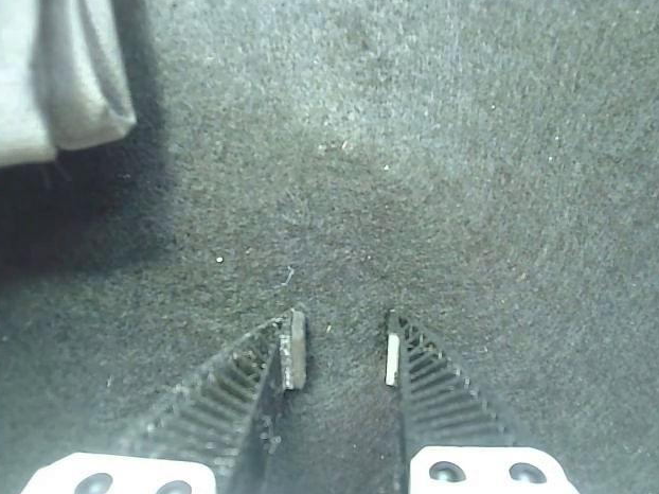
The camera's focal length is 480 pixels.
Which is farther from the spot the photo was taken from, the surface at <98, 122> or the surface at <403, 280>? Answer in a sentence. I think the surface at <403, 280>.
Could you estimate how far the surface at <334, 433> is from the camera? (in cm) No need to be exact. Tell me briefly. Maybe 14 cm.
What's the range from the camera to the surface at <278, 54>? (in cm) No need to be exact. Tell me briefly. About 13 cm from the camera.
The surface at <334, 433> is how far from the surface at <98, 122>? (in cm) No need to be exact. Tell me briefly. Around 11 cm, point to point.
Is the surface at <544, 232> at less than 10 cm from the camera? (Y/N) N
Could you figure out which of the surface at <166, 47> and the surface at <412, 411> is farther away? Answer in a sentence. The surface at <166, 47> lies farther out.
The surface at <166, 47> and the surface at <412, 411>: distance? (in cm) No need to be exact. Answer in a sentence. They're about 11 cm apart.
